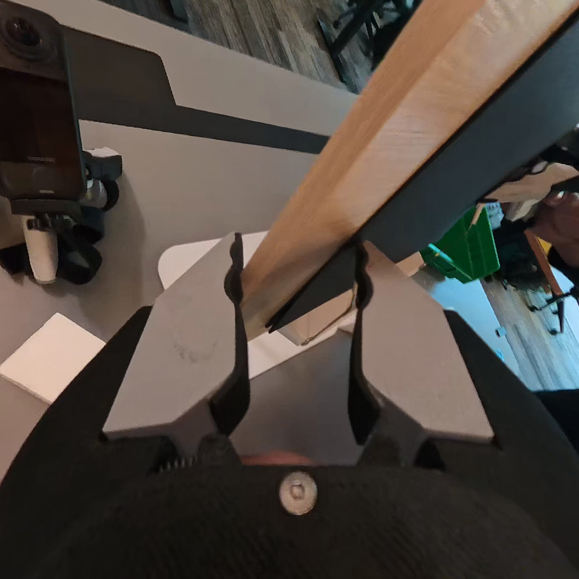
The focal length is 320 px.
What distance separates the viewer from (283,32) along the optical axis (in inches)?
82.78

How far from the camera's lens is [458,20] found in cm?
6.5

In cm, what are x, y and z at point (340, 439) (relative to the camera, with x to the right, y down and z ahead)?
(6.7, 18.9, 42.0)

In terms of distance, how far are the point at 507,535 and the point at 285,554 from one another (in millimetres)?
32

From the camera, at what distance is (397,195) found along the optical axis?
0.119 metres

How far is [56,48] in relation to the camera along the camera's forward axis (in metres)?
0.192

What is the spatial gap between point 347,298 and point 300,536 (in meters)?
0.213

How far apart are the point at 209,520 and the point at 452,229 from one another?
836 mm

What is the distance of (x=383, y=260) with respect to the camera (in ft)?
0.365

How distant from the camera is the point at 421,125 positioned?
0.089 m

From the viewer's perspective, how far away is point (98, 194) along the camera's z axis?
288mm

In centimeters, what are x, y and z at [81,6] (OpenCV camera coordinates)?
(-26.1, -35.8, 39.0)

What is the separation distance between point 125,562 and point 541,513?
2.45 inches

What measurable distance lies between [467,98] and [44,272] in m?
0.314

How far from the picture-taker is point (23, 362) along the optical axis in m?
0.229

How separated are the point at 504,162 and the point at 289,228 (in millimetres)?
147

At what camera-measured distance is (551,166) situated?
1.016ft

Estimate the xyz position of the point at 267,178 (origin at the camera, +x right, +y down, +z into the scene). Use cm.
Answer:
(-3.3, -17.4, 48.7)
